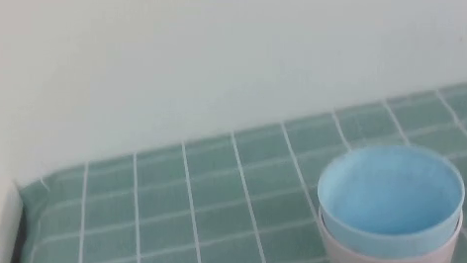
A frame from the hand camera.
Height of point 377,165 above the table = 102 millimetres
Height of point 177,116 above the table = 30 millimetres
